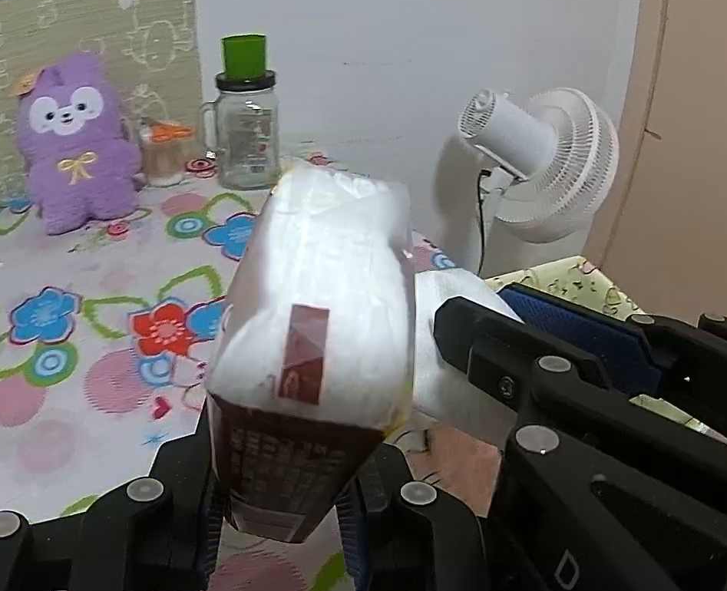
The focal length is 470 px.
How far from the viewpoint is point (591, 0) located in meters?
0.841

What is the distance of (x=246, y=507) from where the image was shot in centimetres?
8.0

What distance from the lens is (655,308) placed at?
1119mm

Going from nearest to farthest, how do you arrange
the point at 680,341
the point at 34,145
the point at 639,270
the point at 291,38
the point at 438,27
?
1. the point at 680,341
2. the point at 34,145
3. the point at 291,38
4. the point at 438,27
5. the point at 639,270

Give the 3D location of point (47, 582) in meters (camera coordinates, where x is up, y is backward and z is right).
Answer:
(-0.050, -0.055, -0.050)

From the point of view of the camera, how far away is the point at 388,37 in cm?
68.7

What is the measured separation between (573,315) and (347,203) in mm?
83

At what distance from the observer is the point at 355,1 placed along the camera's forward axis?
24.55 inches

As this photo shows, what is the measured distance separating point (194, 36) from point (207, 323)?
1.381ft

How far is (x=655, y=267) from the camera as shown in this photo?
1093mm

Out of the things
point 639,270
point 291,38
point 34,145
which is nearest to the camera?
point 34,145

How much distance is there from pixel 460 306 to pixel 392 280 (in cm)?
6.0

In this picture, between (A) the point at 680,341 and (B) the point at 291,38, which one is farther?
(B) the point at 291,38

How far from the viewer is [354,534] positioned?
7.6 cm

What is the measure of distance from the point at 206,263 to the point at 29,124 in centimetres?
28.4

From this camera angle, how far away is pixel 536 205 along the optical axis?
748mm

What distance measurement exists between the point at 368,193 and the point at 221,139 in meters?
0.504

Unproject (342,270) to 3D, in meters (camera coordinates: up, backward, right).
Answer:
(0.003, -0.066, -0.003)

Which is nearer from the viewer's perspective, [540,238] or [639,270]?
[540,238]

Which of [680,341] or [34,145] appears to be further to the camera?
[34,145]

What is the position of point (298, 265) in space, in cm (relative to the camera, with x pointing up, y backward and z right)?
(0.4, -6.5, -0.9)

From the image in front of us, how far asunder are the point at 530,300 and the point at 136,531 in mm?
124

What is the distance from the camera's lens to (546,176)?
0.737 metres
